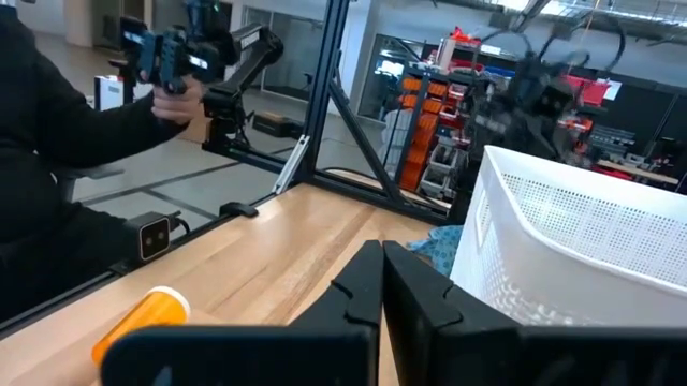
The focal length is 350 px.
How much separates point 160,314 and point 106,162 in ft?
1.682

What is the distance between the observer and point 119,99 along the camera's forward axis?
305.6cm

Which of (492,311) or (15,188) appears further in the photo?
(15,188)

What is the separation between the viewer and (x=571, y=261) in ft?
0.424

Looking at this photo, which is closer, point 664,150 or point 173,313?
point 173,313

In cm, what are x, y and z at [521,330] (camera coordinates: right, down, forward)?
(1.8, 1.4, 3.5)

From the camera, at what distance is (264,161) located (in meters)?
0.839

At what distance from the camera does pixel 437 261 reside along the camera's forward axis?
1.717 ft

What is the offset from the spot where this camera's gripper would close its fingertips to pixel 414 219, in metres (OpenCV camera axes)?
(0.137, 0.033, 0.626)

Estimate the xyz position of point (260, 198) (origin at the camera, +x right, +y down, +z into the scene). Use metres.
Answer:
(-0.160, 0.007, 0.658)

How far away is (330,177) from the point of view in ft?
2.694

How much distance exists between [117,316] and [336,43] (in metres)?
0.601

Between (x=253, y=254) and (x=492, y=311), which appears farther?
(x=253, y=254)

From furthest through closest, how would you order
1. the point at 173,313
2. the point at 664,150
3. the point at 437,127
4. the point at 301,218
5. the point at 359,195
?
the point at 664,150 > the point at 437,127 > the point at 359,195 > the point at 301,218 > the point at 173,313

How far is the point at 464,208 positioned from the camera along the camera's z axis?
69.8 centimetres

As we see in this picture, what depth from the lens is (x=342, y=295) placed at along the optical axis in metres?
0.068

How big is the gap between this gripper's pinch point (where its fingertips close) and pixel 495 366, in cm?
7.0

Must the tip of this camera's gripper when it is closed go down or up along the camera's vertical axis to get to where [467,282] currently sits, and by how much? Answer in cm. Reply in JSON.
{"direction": "down", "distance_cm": 4.7}

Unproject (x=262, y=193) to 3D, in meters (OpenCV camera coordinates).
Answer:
(-0.164, -0.003, 0.691)

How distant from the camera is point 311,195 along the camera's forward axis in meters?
0.734

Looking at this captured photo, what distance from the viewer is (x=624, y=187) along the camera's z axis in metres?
0.353

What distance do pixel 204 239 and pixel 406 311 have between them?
0.463 meters

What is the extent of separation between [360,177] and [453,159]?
5.525 feet

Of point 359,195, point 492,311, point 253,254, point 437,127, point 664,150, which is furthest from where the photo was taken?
point 664,150

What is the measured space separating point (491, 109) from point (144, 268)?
487 mm

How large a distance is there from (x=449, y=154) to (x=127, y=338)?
2517mm

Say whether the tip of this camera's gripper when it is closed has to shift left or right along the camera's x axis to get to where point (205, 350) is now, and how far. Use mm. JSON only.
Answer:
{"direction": "left", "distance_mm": 25}
